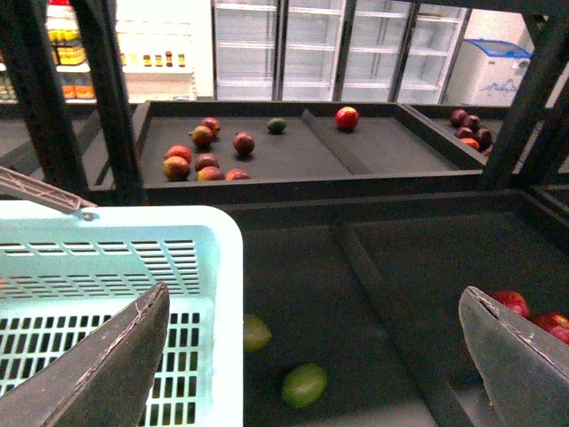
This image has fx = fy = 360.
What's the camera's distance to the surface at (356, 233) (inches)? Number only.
35.0
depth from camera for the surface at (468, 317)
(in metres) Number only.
0.096
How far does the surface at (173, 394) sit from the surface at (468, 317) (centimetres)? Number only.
37.9
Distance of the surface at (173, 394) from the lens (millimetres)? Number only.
389
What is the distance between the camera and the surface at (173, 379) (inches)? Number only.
15.3
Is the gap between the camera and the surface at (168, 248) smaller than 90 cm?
yes
